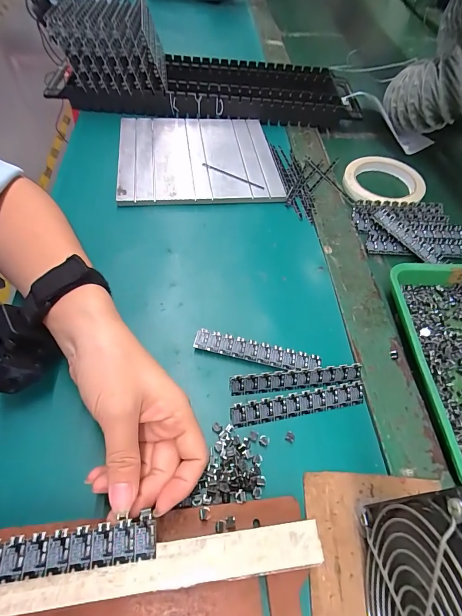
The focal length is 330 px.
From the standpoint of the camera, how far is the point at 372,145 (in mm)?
501

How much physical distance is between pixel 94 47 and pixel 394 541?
58.7 cm

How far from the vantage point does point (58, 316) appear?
0.231m

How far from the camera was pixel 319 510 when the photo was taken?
0.229 m

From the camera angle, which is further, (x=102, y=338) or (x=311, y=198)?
(x=311, y=198)

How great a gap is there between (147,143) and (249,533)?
0.442 m

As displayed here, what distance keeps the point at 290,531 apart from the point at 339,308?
19.9 centimetres

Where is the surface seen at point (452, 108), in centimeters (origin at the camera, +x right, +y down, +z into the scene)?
(28.8, -25.9, 43.5)

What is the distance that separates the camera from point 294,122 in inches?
20.39

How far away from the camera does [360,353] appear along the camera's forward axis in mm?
299

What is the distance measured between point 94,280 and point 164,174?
22.0 centimetres

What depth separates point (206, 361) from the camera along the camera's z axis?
28.6 cm

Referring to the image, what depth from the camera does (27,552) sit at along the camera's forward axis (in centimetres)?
17.4

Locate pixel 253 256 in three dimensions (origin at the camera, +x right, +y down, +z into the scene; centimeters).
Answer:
(2.4, -5.5, 35.7)

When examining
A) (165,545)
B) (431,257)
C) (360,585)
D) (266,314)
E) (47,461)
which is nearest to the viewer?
(165,545)

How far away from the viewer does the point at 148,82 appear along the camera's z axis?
0.465 m

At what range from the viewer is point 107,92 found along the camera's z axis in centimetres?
47.0

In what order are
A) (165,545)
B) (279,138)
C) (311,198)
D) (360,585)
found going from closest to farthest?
(165,545)
(360,585)
(311,198)
(279,138)

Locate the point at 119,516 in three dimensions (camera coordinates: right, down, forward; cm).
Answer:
(-6.1, 11.5, 18.4)

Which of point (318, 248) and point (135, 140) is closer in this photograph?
point (318, 248)

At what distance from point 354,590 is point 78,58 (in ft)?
2.030

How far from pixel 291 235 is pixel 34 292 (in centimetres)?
26.4

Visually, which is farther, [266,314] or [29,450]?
[266,314]
